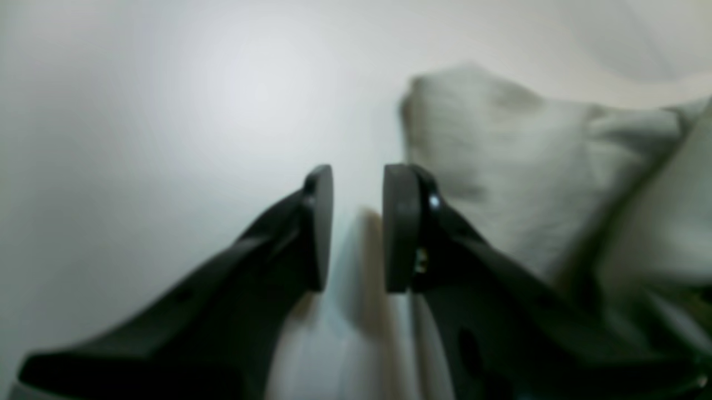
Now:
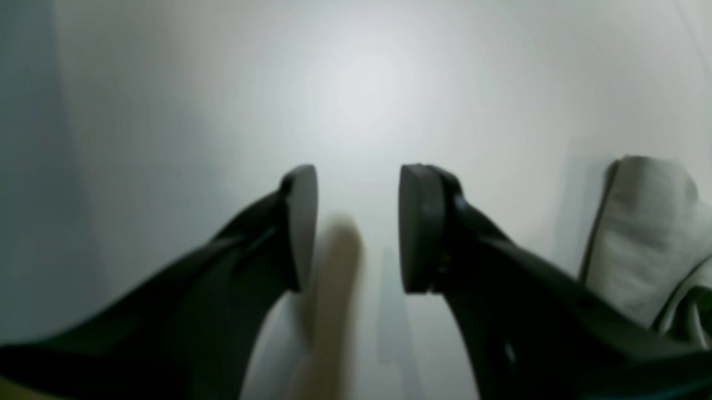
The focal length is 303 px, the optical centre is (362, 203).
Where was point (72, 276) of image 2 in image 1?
out of view
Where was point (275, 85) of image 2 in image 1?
out of view
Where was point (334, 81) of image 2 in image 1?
out of view
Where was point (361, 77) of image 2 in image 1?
out of view
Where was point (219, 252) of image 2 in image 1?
on the gripper
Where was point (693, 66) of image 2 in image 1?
out of view
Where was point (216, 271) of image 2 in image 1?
on the gripper
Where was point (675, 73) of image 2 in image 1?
out of view
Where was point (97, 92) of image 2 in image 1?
out of view
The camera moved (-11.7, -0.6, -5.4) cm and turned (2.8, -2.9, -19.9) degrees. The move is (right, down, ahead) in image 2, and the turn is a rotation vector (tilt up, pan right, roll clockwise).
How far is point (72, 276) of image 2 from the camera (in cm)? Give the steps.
Same point in image 1: out of view, so can't triangulate
Depth ≈ 12.3 cm
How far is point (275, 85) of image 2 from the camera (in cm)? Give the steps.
Same point in image 1: out of view, so can't triangulate
Depth ≈ 14.9 cm
